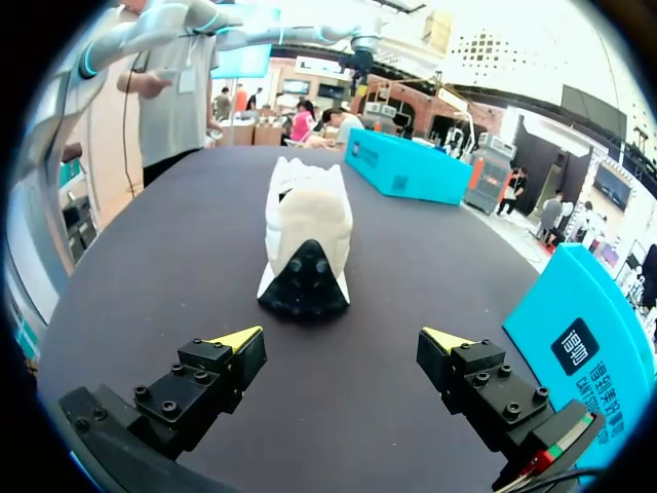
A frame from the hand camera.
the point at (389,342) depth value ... 7.7 in
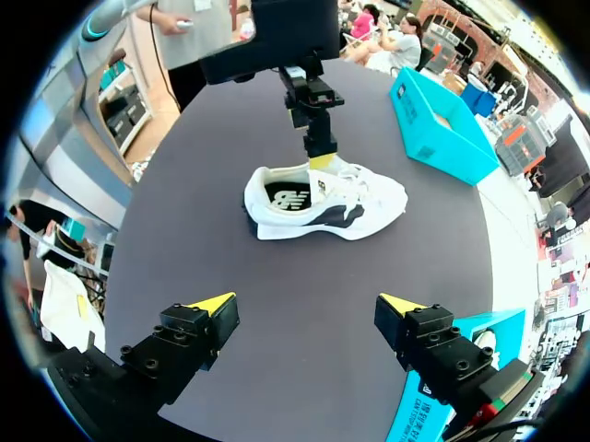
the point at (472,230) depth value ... 15.9 in
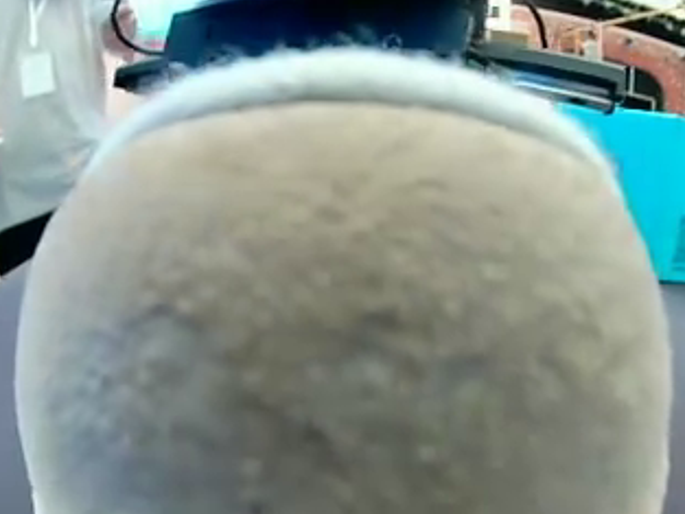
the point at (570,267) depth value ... 1.6 in
